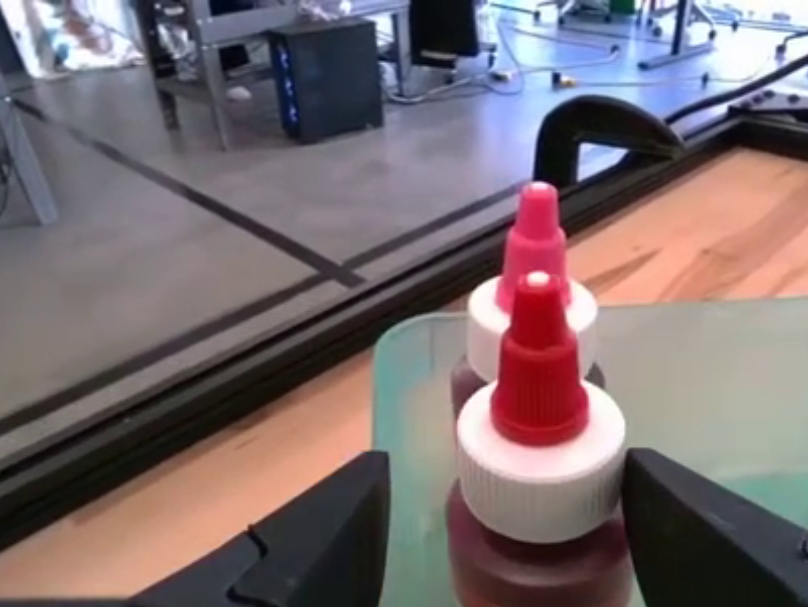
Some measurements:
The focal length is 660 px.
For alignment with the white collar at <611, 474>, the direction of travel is right.
